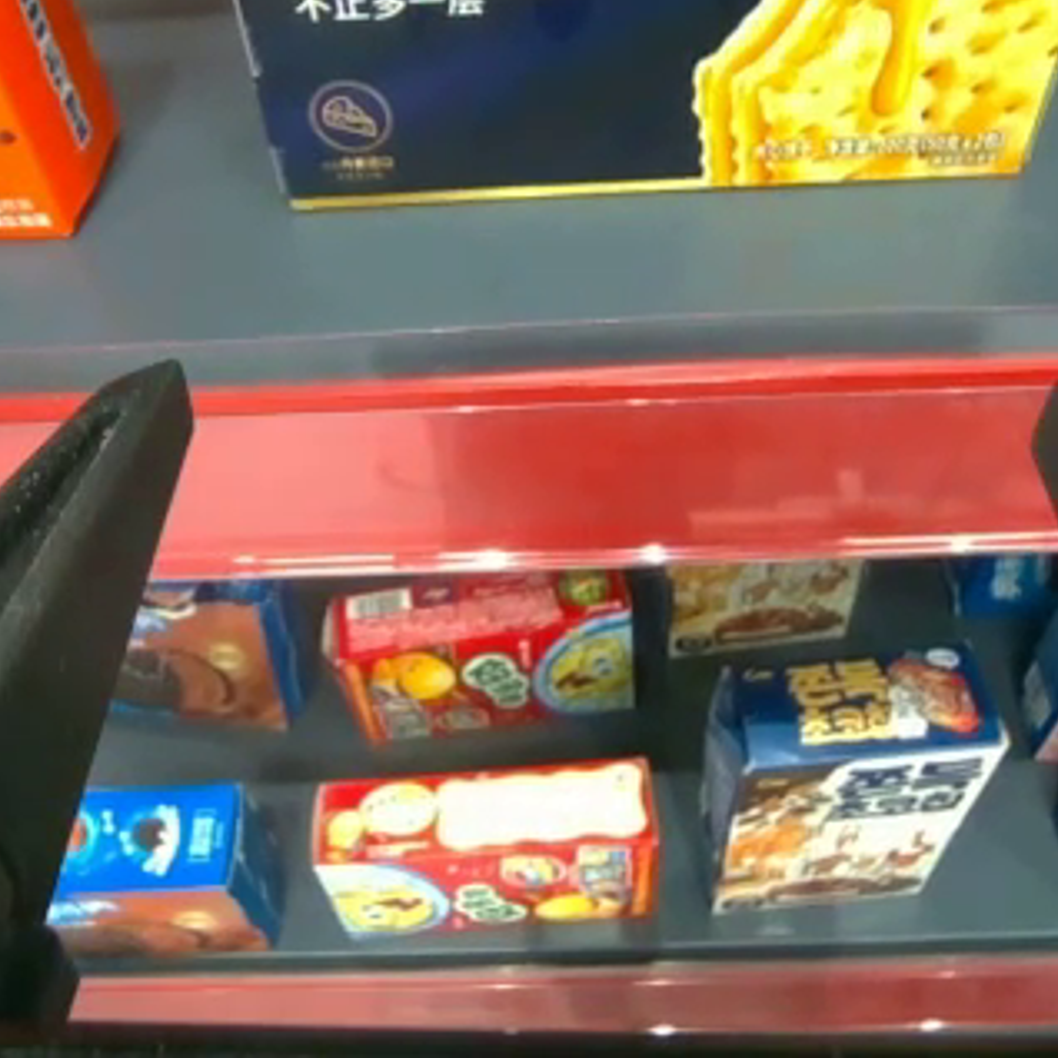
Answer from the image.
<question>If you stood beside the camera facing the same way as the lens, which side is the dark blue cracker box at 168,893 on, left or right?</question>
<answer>left</answer>
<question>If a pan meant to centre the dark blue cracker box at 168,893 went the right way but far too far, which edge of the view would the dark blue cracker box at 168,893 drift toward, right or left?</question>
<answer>right</answer>
